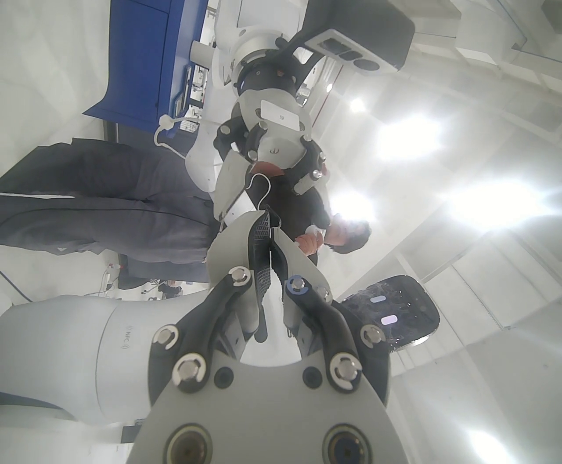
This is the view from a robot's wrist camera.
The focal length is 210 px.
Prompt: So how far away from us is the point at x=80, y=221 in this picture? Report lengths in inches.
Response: 24.2 inches.

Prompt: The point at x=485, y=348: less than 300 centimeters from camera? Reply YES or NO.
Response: NO.

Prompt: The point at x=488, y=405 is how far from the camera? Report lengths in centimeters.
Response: 319.6 centimeters.

